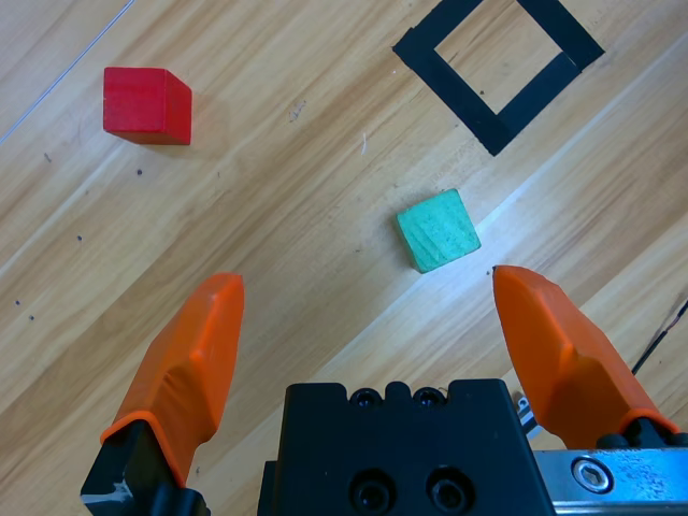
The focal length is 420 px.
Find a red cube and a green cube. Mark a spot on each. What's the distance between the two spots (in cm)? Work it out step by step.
Red cube: at (146, 102), depth ≈ 26.0 cm
Green cube: at (438, 230), depth ≈ 25.6 cm
Gap in the image plane ≈ 19.6 cm
Depth gap = 26.0 - 25.6 = 0.4 cm
Distance = √(gap in the image plane² + depth gap²) = √(19.6² + 0.4²) = 19.6 cm
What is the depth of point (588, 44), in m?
0.28
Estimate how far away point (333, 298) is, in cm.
30.2
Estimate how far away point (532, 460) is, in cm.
6.6
